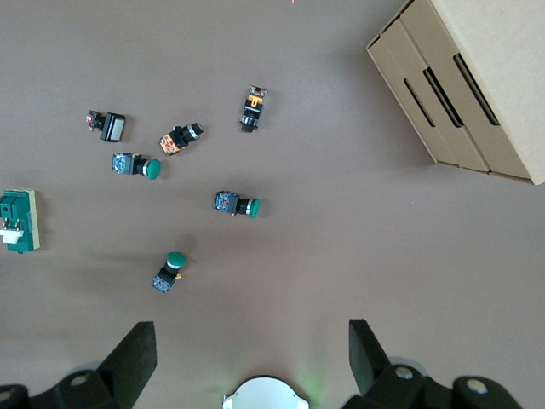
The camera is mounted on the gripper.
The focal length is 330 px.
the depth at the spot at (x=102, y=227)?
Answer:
Around 65.0 centimetres.
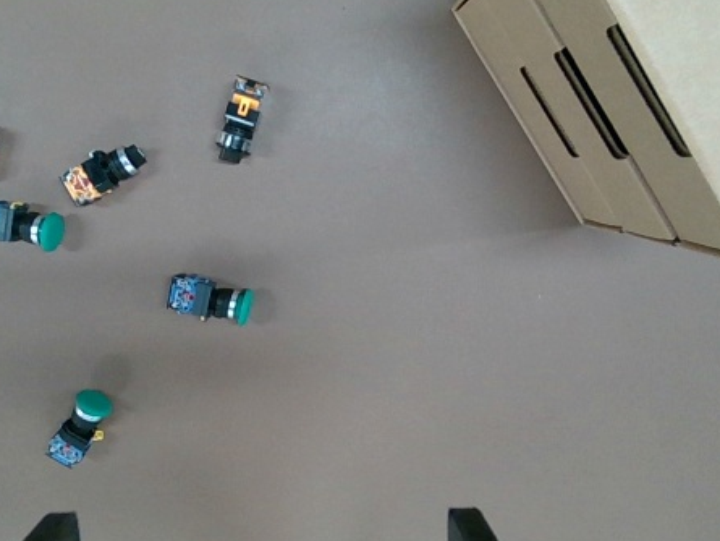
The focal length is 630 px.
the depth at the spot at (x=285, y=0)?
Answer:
Around 57.7 centimetres.
